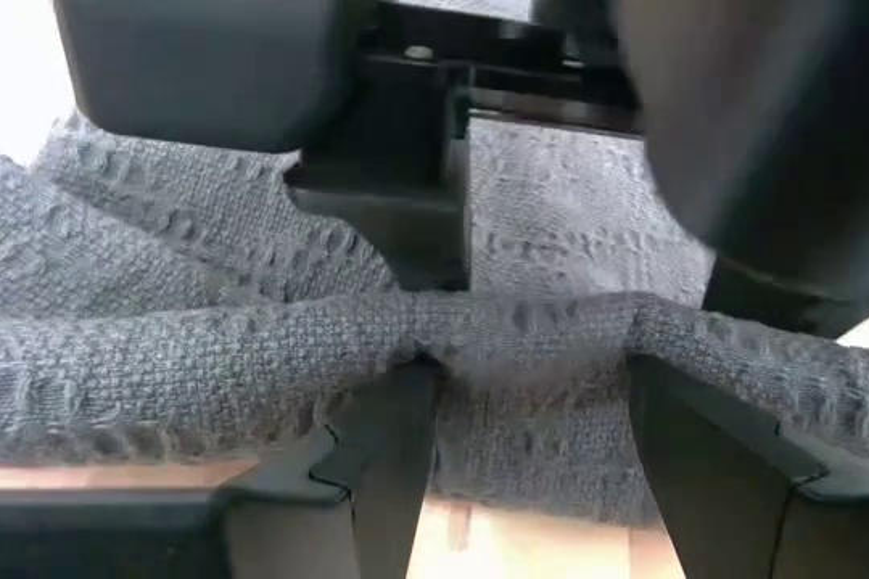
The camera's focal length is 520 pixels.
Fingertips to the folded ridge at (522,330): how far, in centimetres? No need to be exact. about 1 cm
